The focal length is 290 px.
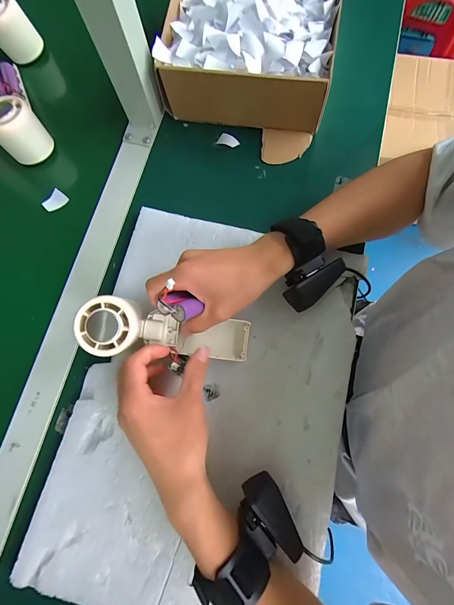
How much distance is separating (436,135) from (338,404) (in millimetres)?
1058

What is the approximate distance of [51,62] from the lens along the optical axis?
0.474 m

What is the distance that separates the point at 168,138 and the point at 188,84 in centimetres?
6.9

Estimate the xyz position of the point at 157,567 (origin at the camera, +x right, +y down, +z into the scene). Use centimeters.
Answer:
(-6.4, 25.1, 27.7)

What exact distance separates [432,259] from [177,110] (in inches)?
14.25

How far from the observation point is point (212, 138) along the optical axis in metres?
0.397

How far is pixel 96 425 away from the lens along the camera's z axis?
0.313m

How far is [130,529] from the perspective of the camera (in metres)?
0.287

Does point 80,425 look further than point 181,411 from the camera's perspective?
Yes

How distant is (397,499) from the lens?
231mm

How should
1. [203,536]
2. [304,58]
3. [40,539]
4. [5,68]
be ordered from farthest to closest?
[5,68] → [304,58] → [40,539] → [203,536]

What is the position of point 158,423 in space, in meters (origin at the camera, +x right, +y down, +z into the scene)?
(-0.055, 0.100, 0.242)

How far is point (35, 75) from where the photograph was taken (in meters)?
0.461

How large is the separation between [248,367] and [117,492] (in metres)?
0.179

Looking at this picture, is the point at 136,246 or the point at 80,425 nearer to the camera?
the point at 80,425

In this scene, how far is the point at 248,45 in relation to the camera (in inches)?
13.52

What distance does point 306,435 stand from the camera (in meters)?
0.293

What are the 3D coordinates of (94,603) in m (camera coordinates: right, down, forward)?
(-0.121, 0.280, 0.275)

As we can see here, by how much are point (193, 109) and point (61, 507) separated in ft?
1.559

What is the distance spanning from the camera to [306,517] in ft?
0.914

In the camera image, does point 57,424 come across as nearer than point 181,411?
No

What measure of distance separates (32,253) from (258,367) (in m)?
0.392

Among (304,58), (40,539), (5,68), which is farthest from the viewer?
(5,68)
